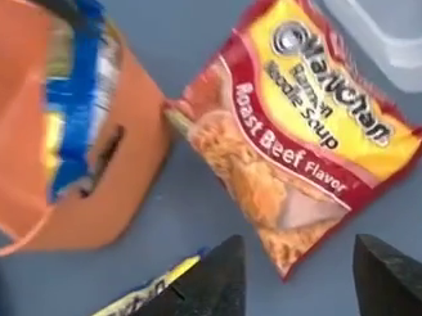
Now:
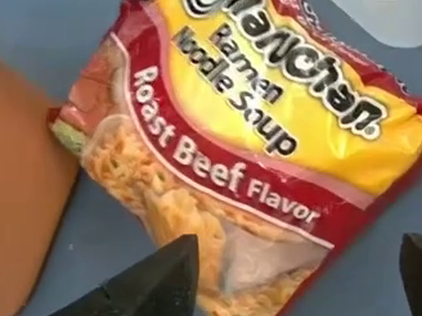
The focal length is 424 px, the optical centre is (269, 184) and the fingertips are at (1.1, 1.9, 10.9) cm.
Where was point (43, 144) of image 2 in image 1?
[158, 122]
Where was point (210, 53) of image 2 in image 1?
[289, 81]
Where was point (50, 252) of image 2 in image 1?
[147, 195]
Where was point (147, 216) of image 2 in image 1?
[230, 179]
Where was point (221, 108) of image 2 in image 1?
[294, 116]
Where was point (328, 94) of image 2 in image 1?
[360, 116]
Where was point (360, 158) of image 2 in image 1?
[375, 157]
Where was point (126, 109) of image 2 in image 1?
[230, 109]
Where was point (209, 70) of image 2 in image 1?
[287, 91]
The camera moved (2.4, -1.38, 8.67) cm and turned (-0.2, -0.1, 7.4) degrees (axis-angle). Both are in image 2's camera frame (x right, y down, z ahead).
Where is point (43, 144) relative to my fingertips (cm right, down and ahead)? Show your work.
Match in image 1: (158, 122)
Lens distortion: small
Without the rotation = (158, 122) rotated by (0.2, 0.1, -7.4) degrees = (152, 135)
Parallax in x = 152 - 43 = 109 px
Pixels from centre = 152 - 269 = -117 px
Depth = (focal length * move right - pixels from centre * move ahead) / parallax = (424 * 2.4 - (-117) * 8.67) / 109 = (1017.6 - (-1014.39)) / 109 = 2031.99 / 109 = 18.6 cm
Right of the camera = (x - centre x) * depth / focal length = (43 - 269) * 18.6 / 424 = -9.9 cm
Down from the camera = (y - centre y) * depth / focal length = (144 - 184) * 18.6 / 424 = -1.8 cm
Offset = (right, down, depth) - fingertips = (-9.9, -1.8, 18.6) - (1.1, 1.9, 10.9) = (-11.0, -3.7, 7.7) cm
Is that point where the fingertips would close? no
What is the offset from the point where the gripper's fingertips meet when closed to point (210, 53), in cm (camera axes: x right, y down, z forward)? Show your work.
Match in image 1: (289, 81)
Lens distortion: small
Without the rotation = (289, 81) rotated by (0.2, 0.1, -7.4) degrees = (276, 78)
Parallax in x = 276 - 210 = 66 px
Pixels from centre = 276 - 269 = 7 px
Depth = (focal length * move right - pixels from centre * move ahead) / parallax = (424 * 2.4 - 7 * 8.67) / 66 = (1017.6 - 60.69) / 66 = 956.91 / 66 = 14.5 cm
Right of the camera = (x - centre x) * depth / focal length = (210 - 269) * 14.5 / 424 = -2.0 cm
Down from the camera = (y - centre y) * depth / focal length = (53 - 184) * 14.5 / 424 = -4.5 cm
Offset = (right, down, depth) - fingertips = (-2.0, -4.5, 14.5) - (1.1, 1.9, 10.9) = (-3.1, -6.4, 3.6) cm
Is that point where the fingertips would close? no
